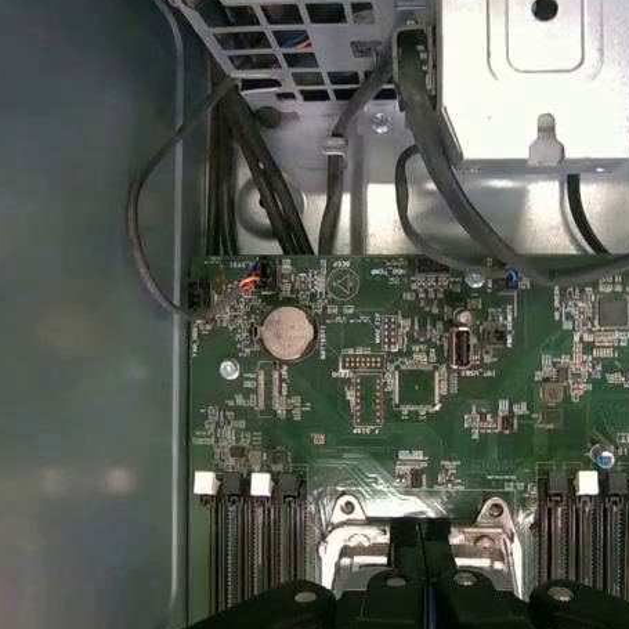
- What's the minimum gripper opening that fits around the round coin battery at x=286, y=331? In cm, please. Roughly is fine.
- It's about 2 centimetres across.
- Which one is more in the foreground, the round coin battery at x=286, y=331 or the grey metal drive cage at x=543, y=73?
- The grey metal drive cage is nearer the lens.
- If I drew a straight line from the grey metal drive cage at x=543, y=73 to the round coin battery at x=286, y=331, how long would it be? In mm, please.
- I'd say 124 millimetres.
